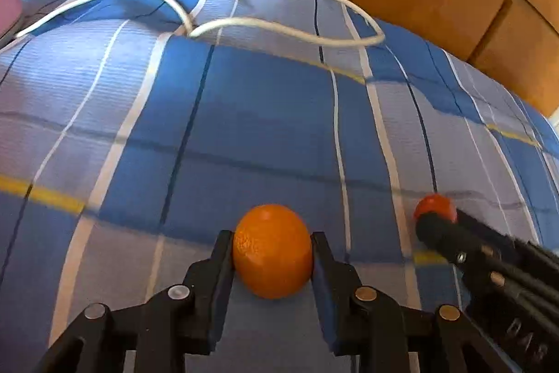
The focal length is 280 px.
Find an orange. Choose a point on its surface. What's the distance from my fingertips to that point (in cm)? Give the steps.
Where the fingertips would meet: at (270, 238), depth ≈ 13.1 cm
Orange: at (271, 245), depth ≈ 10.1 cm
Ahead = object depth − fingertip depth = 10.1 − 13.1 = -3.0 cm
Right of the fingertips ≈ 0.1 cm
Down from the fingertips ≈ -0.5 cm
Total distance = √(ahead² + right² + down²) = √((-3.0)² + 0.1² + (-0.5)²) = 3.0 cm
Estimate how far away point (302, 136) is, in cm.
17.7
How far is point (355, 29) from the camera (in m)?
0.27
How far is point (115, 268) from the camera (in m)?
0.10
